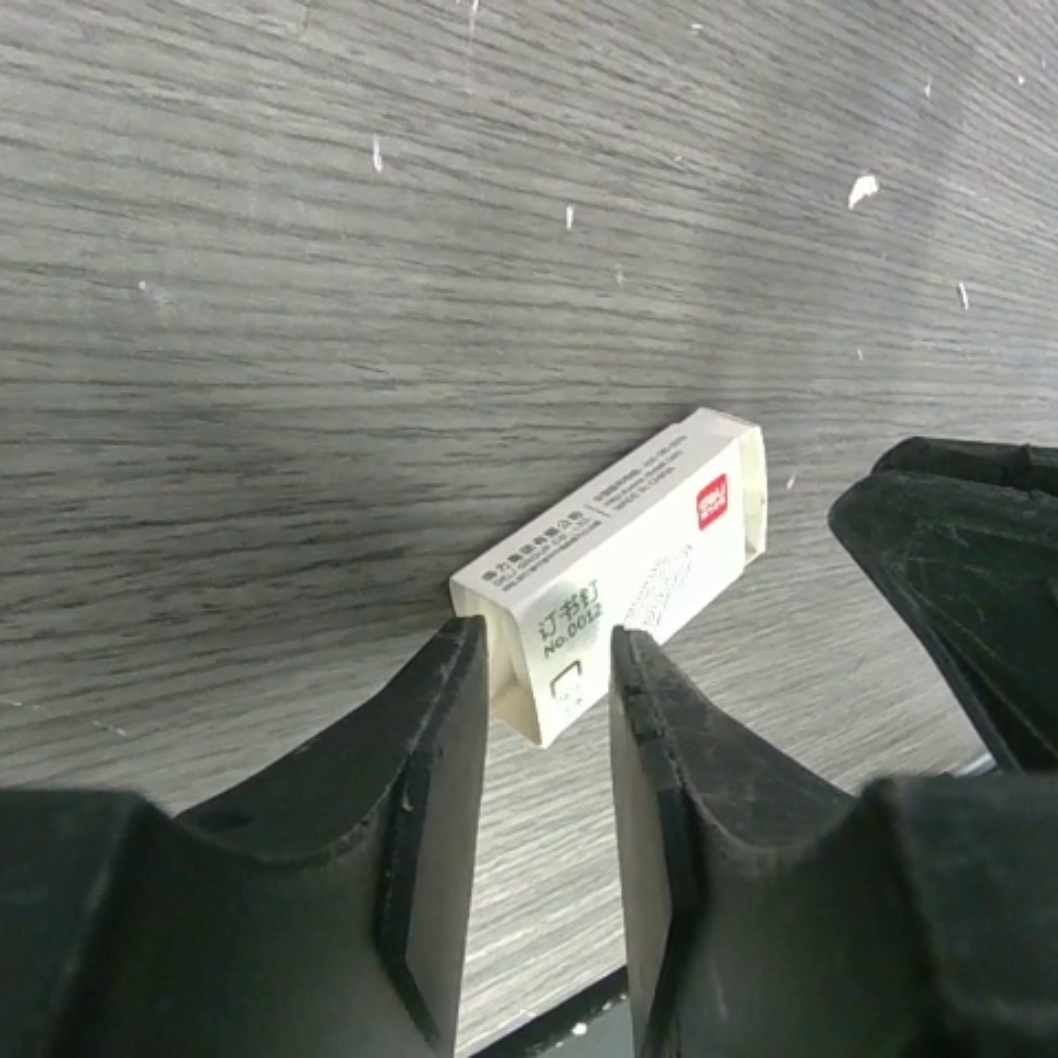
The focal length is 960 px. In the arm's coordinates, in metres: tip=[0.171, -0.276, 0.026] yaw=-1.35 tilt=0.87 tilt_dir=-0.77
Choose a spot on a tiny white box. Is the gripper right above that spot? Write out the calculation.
Tiny white box: at (640, 545)
Spot straight below the gripper: (539, 647)
Offset right in the picture ≈ 0.021 m
Offset up in the picture ≈ 0.011 m
Picture right, in the arm's axes = (cos(yaw), sin(yaw)) = (cos(-1.35), sin(-1.35)) = (0.219, -0.976)
Picture up, in the arm's axes = (-sin(yaw), cos(yaw)) = (0.976, 0.219)
Move = offset right × picture right + offset up × picture up = 0.021 × (0.219, -0.976) + 0.011 × (0.976, 0.219) = (0.015, -0.018) m
Target = tip + move = (0.171, -0.276) + (0.015, -0.018) = (0.186, -0.294) m
Distance to move = √(0.015² + (-0.018)²) = 0.023 m
Lined up (within 0.02 m)? 0.023 ≥ 0.02, so no
